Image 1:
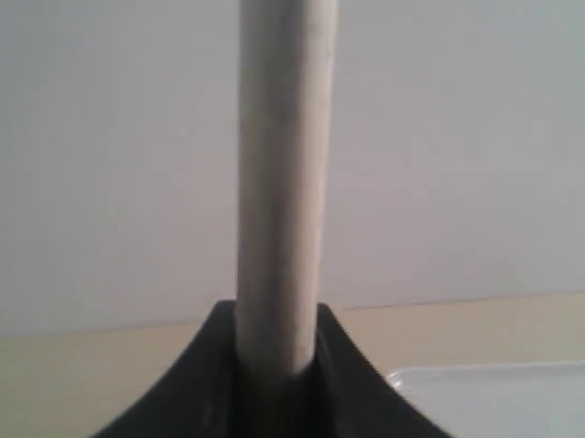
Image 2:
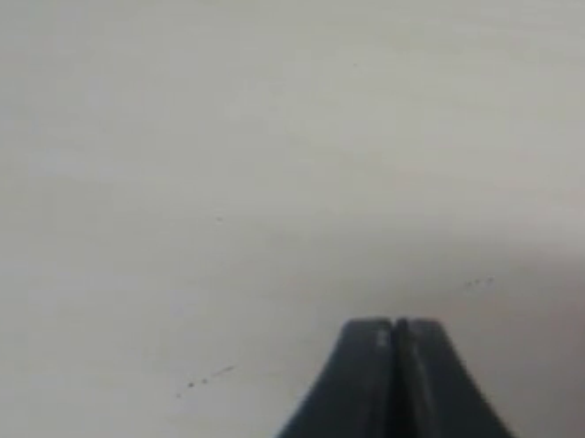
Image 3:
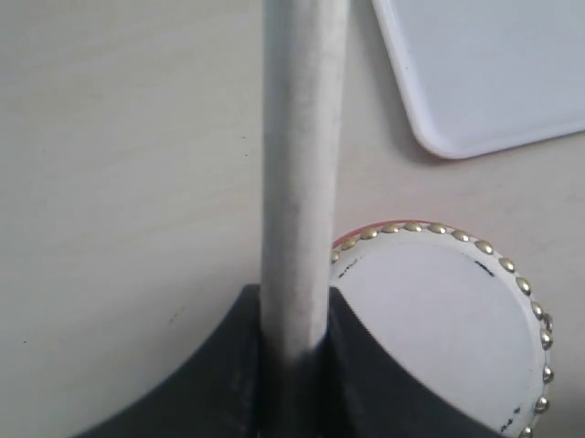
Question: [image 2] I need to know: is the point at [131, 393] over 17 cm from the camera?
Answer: yes

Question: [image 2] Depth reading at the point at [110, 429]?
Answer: Looks like 32.1 cm.

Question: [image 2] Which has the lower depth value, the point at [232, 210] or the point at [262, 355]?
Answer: It looks like the point at [262, 355] is nearer.

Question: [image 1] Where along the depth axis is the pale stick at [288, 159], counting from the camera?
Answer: Depth: 7.4 cm.

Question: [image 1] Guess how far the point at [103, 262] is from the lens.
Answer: That's 58.3 cm.

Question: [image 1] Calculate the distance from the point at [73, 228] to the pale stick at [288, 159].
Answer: 53.2 cm

